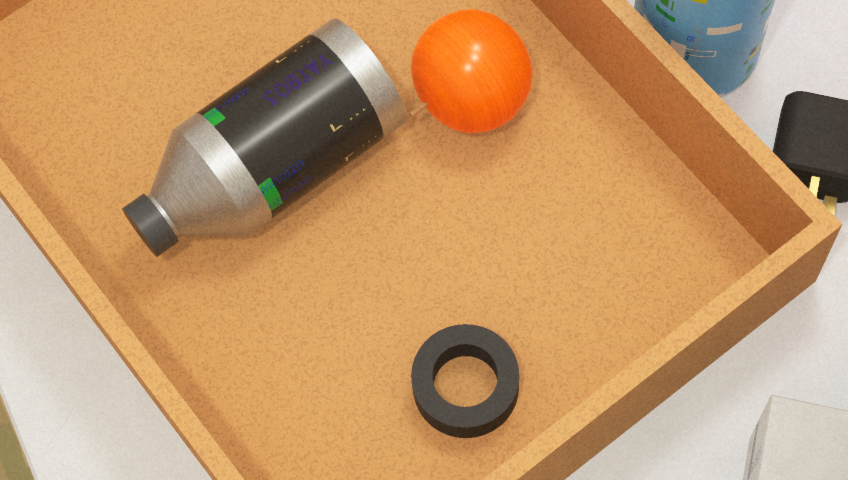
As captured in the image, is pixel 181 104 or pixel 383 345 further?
pixel 181 104

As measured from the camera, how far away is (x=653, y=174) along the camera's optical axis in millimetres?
897

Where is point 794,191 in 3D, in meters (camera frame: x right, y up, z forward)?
(0.174, 0.023, 0.812)

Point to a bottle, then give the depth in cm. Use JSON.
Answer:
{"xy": [269, 140], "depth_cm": 84.4}

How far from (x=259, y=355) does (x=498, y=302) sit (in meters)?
0.12

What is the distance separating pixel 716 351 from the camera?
84.3 cm

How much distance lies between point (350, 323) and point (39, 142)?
198mm

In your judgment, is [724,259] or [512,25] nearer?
[724,259]

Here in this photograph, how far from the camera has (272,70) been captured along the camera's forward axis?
2.827 ft

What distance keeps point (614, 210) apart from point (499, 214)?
59 millimetres

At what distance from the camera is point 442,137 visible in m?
0.91

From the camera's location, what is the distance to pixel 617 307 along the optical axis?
870mm

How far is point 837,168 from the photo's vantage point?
33.91 inches

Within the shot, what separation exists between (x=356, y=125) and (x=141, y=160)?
0.13 metres

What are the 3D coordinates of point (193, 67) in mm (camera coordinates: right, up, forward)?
(-125, 93, 932)

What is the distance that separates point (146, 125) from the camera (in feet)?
3.02

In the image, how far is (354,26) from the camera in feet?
3.08
